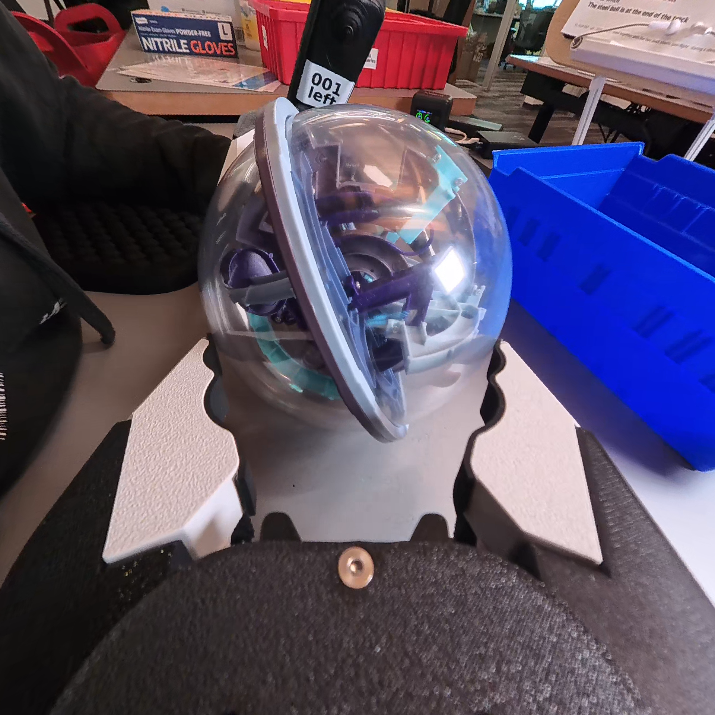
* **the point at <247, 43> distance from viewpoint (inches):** 32.9
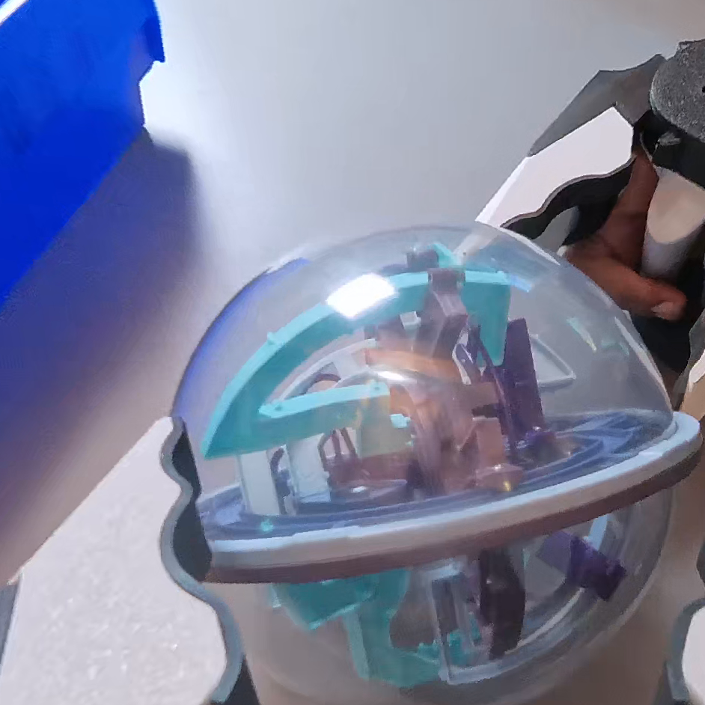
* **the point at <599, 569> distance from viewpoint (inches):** 5.2
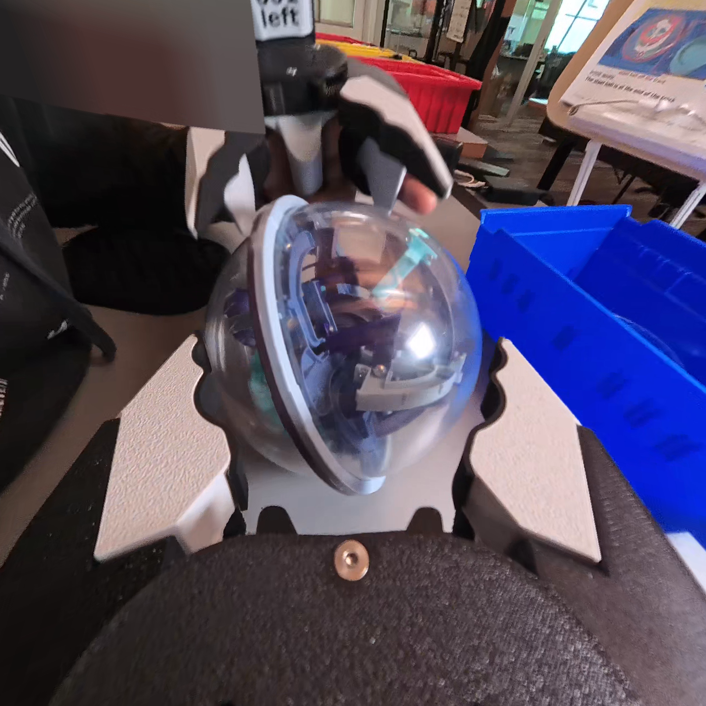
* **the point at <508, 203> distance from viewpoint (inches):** 23.3
